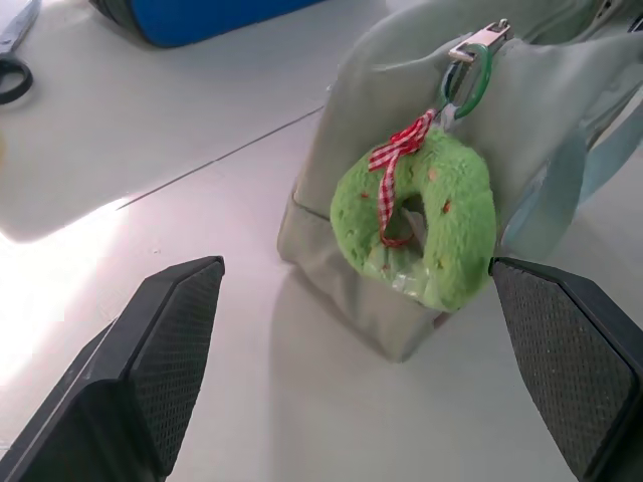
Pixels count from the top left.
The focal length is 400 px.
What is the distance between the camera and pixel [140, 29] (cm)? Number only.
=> 34.1
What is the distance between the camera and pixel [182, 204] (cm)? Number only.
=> 25.5
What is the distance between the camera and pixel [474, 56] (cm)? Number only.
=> 12.0
